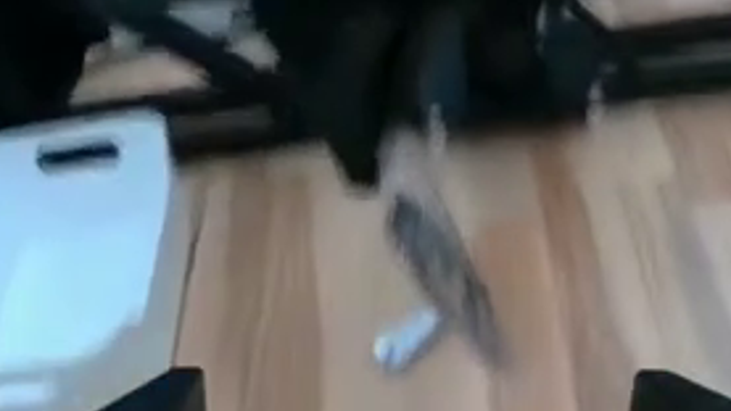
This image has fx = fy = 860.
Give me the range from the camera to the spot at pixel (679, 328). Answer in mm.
457 mm.
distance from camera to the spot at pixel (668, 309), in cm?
46.6 cm.
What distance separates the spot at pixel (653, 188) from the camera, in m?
0.538 m.
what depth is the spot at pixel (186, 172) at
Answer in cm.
62.8 cm.
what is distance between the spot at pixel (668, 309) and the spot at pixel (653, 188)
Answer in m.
0.099 m.
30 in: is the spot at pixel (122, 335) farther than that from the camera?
No.
